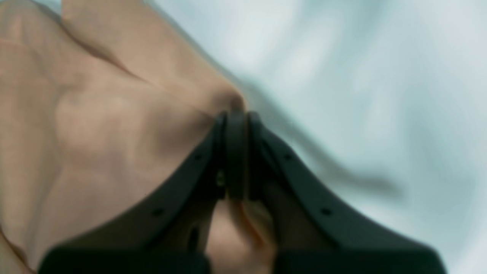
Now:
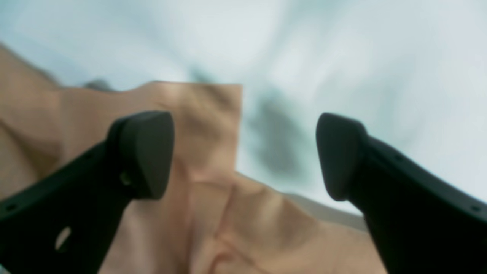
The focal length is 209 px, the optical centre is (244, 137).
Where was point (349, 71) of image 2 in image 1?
[388, 122]
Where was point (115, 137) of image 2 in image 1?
on the gripper
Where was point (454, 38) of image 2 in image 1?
out of view
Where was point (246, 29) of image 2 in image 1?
[233, 66]
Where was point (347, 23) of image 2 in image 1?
[382, 48]
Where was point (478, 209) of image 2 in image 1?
on the gripper
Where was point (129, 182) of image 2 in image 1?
on the gripper
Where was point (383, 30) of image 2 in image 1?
[444, 55]
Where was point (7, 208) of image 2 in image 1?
on the gripper
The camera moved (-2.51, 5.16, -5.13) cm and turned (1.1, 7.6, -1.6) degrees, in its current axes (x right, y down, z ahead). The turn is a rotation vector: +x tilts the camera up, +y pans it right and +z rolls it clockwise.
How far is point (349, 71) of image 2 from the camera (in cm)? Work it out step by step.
Match in image 1: (388, 122)
Lens distortion: small
With the camera's turn undone = (388, 122) rotated by (-1.1, -7.6, 1.6) degrees = (350, 130)
Shift in y = 130 - 71 = 59 px
Pixels from centre = 130 - 137 = -7 px
Depth = (focal length * move down - pixels from centre * move ahead) / shift = (209 * 5.16 - (-7) * (-5.13)) / 59 = (1078.44 - 35.91) / 59 = 1042.53 / 59 = 17.7 cm
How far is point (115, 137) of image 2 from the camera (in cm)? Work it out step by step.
Match in image 1: it moves with the camera, so can't triangulate
Depth by eye: about 7.1 cm
